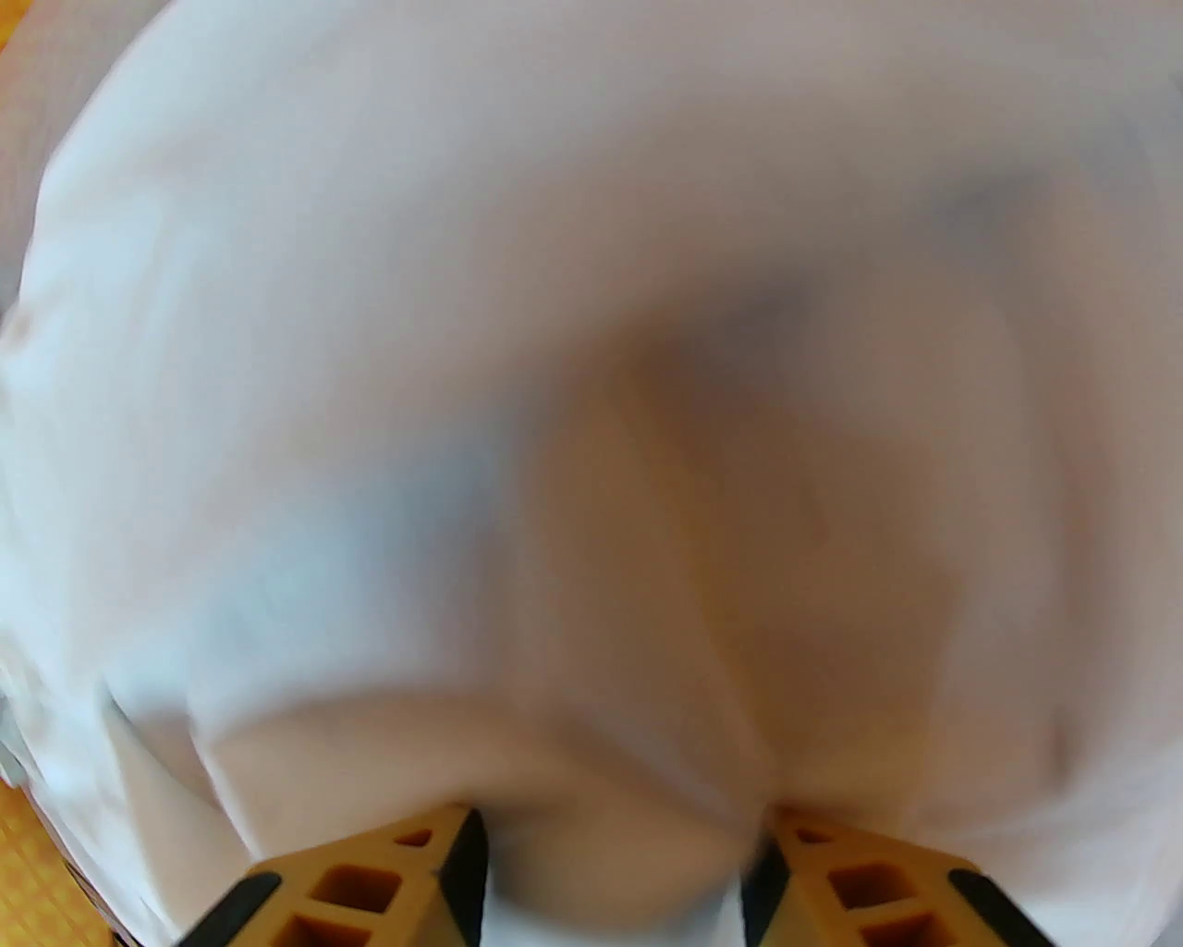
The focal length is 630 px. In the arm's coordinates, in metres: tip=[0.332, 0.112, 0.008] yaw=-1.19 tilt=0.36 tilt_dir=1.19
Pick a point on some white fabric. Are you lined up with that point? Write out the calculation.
White fabric: at (622, 429)
Going straight down, the gripper lands at: (612, 815)
Gap right in the picture ≈ 0.001 m
Gap up in the picture ≈ 0.060 m
Picture right, in the arm's axes = (cos(yaw), sin(yaw)) = (cos(-1.19), sin(-1.19)) = (0.372, -0.928)
Picture up, in the arm's axes = (-sin(yaw), cos(yaw)) = (0.928, 0.372)
Move = gap right × picture right + gap up × picture up = 0.001 × (0.372, -0.928) + 0.060 × (0.928, 0.372) = (0.056, 0.021) m
New position = tip + move = (0.332, 0.112) + (0.056, 0.021) = (0.388, 0.133) m
Length of the move = √(0.056² + 0.021²) = 0.060 m
Lined up (within 0.02 m)? 0.060 ≥ 0.02, so no
